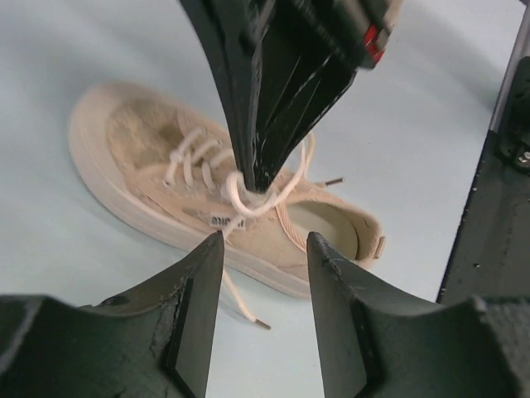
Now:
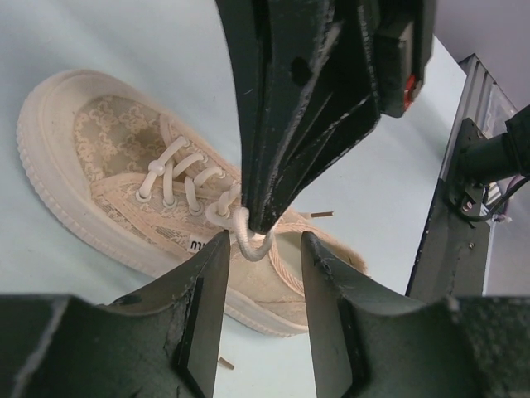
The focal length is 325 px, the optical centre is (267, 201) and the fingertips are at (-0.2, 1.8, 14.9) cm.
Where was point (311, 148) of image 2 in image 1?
[288, 111]
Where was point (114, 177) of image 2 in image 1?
[143, 170]
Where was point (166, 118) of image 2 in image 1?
[183, 113]
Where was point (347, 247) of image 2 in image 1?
[361, 210]
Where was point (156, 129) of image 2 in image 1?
[175, 124]
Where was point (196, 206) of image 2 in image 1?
[213, 187]
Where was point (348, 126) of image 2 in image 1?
[326, 85]
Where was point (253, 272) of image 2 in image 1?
[269, 240]
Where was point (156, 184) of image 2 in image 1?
[178, 171]
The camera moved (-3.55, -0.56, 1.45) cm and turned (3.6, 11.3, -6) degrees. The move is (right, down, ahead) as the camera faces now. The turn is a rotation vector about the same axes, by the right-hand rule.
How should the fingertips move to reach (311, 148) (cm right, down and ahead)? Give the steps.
Match in image 1: (288, 111)
Lens distortion: small
With the camera's turn undone = (288, 111) rotated by (-3.6, -11.3, 6) degrees = (232, 132)
Disparity in x = 232 - 311 = -79 px
Pixels from centre = 232 - 267 = -35 px
Depth = (focal length * move right - pixels from centre * move ahead) / disparity = (325 * (-3.55) - (-35) * 1.45) / (-79) = (-1153.75 - (-50.75)) / (-79) = -1103 / (-79) = 14.0 cm
Right of the camera = (x - centre x) * depth / focal length = (311 - 267) * 14.0 / 325 = 1.9 cm
Down from the camera = (y - centre y) * depth / focal length = (148 - 201) * 14.0 / 325 = -2.3 cm
Offset = (right, down, depth) - fingertips = (1.9, -2.3, 14.0) - (-0.2, 1.8, 14.9) = (2.1, -4.1, -0.9) cm
Is that point where the fingertips would close? no
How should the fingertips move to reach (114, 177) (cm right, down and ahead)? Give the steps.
Match in image 1: (143, 170)
Lens distortion: small
With the camera's turn undone = (143, 170) rotated by (-3.6, -11.3, 6) degrees = (67, 171)
Disparity in x = 67 - 114 = -47 px
Pixels from centre = 67 - 267 = -200 px
Depth = (focal length * move right - pixels from centre * move ahead) / disparity = (325 * (-3.55) - (-200) * 1.45) / (-47) = (-1153.75 - (-290)) / (-47) = -863.75 / (-47) = 18.4 cm
Right of the camera = (x - centre x) * depth / focal length = (114 - 267) * 18.4 / 325 = -8.7 cm
Down from the camera = (y - centre y) * depth / focal length = (177 - 201) * 18.4 / 325 = -1.4 cm
Offset = (right, down, depth) - fingertips = (-8.7, -1.4, 18.4) - (-0.2, 1.8, 14.9) = (-8.5, -3.2, 3.5) cm
Is that point where the fingertips would close? no
